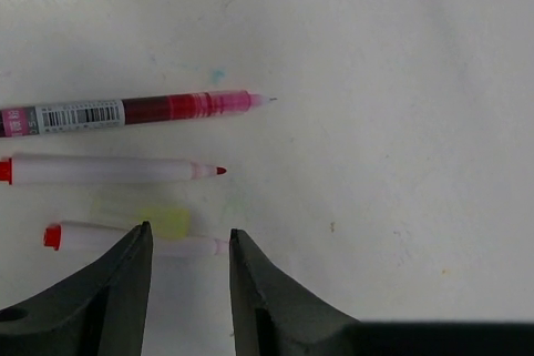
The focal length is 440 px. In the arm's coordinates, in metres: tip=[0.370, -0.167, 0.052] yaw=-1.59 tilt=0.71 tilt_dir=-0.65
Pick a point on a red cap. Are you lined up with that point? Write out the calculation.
Red cap: pixel (52, 234)
Going straight down, the gripper lands at: (153, 200)
Error right in the image ≈ -0.041 m
Error up in the image ≈ -0.008 m
Image right, in the arm's axes = (cos(yaw), sin(yaw)) = (cos(-1.59), sin(-1.59)) = (-0.019, -1.000)
Image up, in the arm's axes = (-sin(yaw), cos(yaw)) = (1.000, -0.019)
Move = error right * image right + error up * image up = -0.041 * (-0.019, -1.000) + (-0.008) * (1.000, -0.019) = (-0.007, 0.041) m
Target = tip + move = (0.370, -0.167) + (-0.007, 0.041) = (0.363, -0.126) m
Length of the move = sqrt((-0.007)^2 + 0.041^2) = 0.042 m
Lined up (within 0.02 m)? 0.042 >= 0.02, so no
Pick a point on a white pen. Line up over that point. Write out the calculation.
White pen: pixel (21, 170)
Going straight down, the gripper lands at: (153, 200)
Error right in the image ≈ -0.048 m
Error up in the image ≈ 0.019 m
Image right, in the arm's axes = (cos(yaw), sin(yaw)) = (cos(-1.59), sin(-1.59)) = (-0.019, -1.000)
Image up, in the arm's axes = (-sin(yaw), cos(yaw)) = (1.000, -0.019)
Move = error right * image right + error up * image up = -0.048 * (-0.019, -1.000) + 0.019 * (1.000, -0.019) = (0.020, 0.048) m
Target = tip + move = (0.370, -0.167) + (0.020, 0.048) = (0.390, -0.119) m
Length of the move = sqrt(0.020^2 + 0.048^2) = 0.052 m
Lined up to begin with (within 0.02 m)? 0.052 >= 0.02, so no
